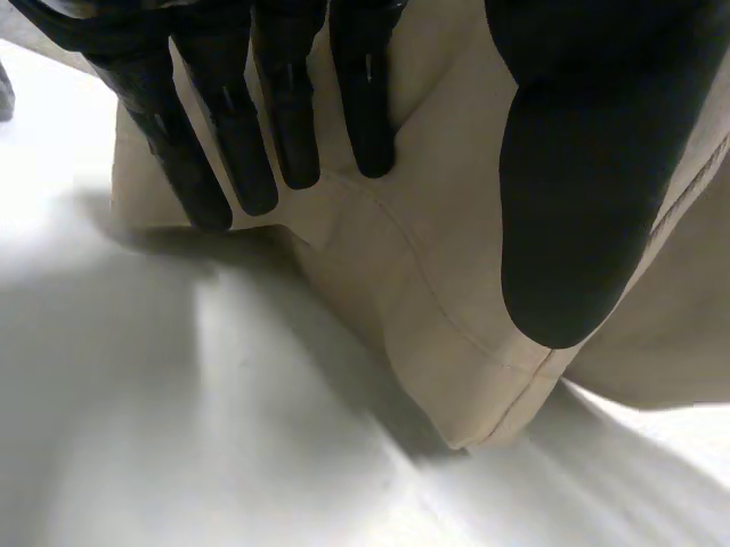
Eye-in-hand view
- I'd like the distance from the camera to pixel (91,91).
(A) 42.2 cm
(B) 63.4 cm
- A
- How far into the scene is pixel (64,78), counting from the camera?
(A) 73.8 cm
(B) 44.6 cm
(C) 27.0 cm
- B
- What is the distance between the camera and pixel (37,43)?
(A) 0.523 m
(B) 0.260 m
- A
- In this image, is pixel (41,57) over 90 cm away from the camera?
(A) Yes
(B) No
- B
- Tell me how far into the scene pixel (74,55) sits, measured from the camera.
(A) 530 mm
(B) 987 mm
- A
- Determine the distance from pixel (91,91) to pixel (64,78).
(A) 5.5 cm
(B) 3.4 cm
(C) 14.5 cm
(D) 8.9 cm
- A
